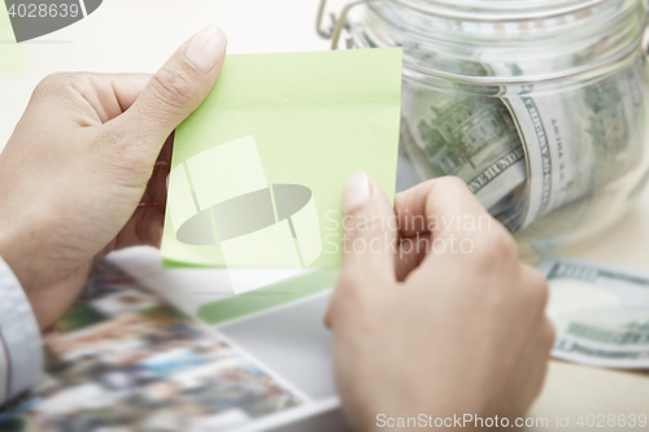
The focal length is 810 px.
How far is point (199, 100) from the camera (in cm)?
27.2
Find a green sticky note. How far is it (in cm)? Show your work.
Pixel: (279, 157)
Edges: (165, 264), (399, 48)
Span in the image = √((399 − 165)² + (264 − 48)²) = 318 px
True span ≈ 10.4 cm
Depth = focal length × true span / span in the image = 810 × 10.4 / 318 = 26.5 cm
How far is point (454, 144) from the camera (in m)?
0.277
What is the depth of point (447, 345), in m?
0.218
